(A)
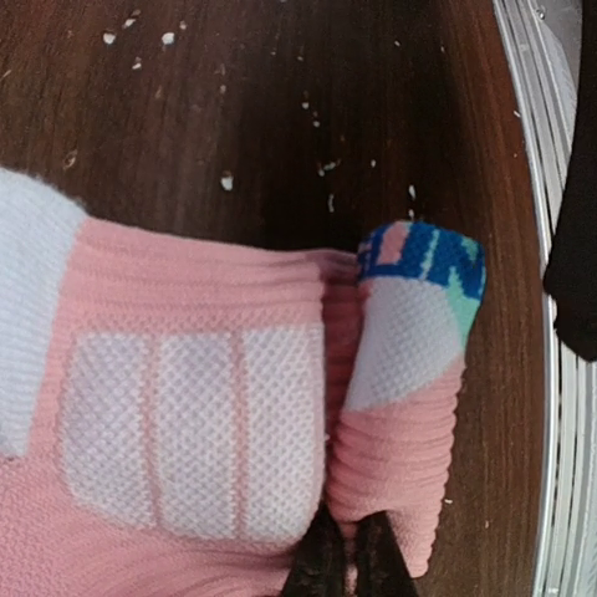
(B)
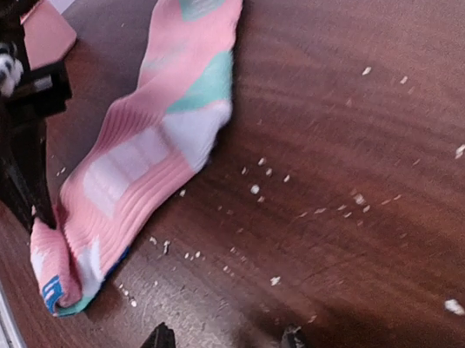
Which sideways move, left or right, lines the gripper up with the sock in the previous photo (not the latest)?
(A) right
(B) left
A
